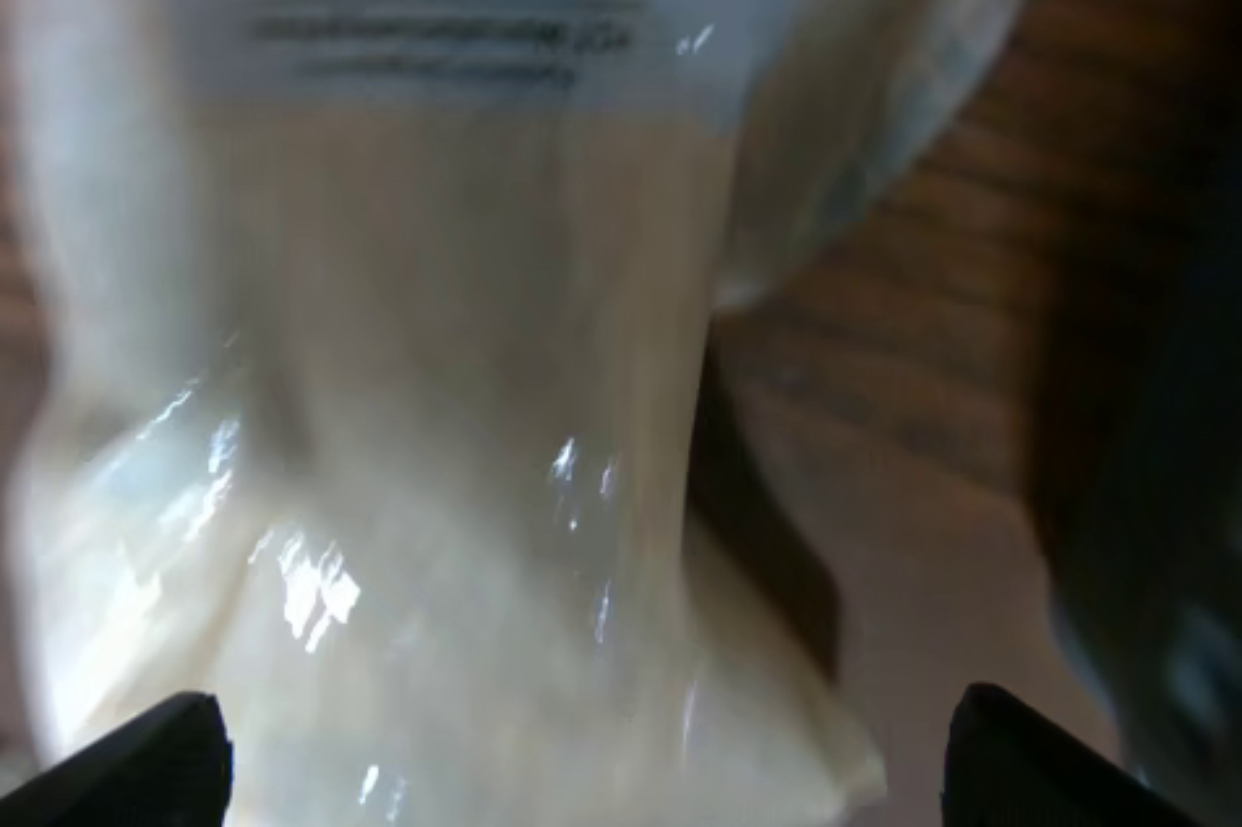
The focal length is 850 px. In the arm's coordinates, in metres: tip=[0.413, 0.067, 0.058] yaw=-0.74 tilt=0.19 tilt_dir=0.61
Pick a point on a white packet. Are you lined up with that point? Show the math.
White packet: at (379, 176)
Going straight down, the gripper lands at: (524, 637)
Gap right in the image: about -0.017 m
Gap up in the image: about 0.062 m
Image right, in the arm's axes = (cos(yaw), sin(yaw)) = (cos(-0.74), sin(-0.74)) = (0.738, -0.674)
Image up, in the arm's axes = (-sin(yaw), cos(yaw)) = (0.674, 0.738)
Move = gap right * image right + gap up * image up = -0.017 * (0.738, -0.674) + 0.062 * (0.674, 0.738) = (0.029, 0.057) m
Target = tip + move = (0.413, 0.067) + (0.029, 0.057) = (0.442, 0.124) m
Distance to move = sqrt(0.029^2 + 0.057^2) = 0.064 m
Lined up (within 0.02 m)? 0.064 >= 0.02, so no
